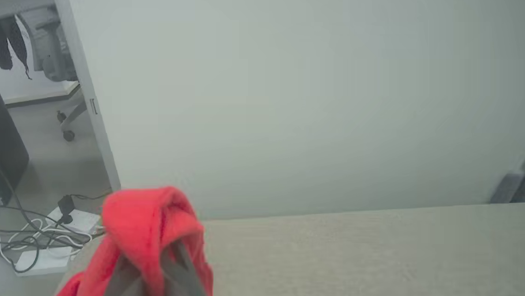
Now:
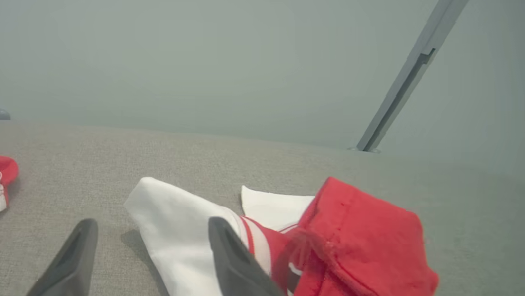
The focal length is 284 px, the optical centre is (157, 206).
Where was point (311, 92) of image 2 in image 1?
[460, 119]
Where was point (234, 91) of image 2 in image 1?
[363, 136]
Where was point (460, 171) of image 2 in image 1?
out of view
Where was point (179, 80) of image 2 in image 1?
[298, 136]
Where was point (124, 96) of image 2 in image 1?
[239, 162]
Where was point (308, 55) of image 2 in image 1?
[453, 83]
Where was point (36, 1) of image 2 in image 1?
[150, 98]
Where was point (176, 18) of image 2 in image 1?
[291, 81]
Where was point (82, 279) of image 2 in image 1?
moved
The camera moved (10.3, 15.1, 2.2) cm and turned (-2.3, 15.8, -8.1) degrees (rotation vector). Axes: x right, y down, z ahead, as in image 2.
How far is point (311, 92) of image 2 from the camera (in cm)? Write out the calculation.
In image 1: (460, 119)
Lens distortion: too large to triangulate
Estimated depth ≈ 68.6 cm
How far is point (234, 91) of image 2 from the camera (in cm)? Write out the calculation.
In image 1: (363, 136)
Lens distortion: small
Corrected for the turn = (363, 136) rotated by (2.3, -15.8, 8.1) degrees = (270, 155)
Parallax in y = 155 - 91 = 64 px
Pixels from centre = 155 - 206 = -51 px
Depth = (focal length · move down - pixels from centre · move ahead) / parallax = (284 · 15.1 - (-51) · 2.2) / 64 = (4288.4 - (-112.2)) / 64 = 4400.6 / 64 = 68.8 cm
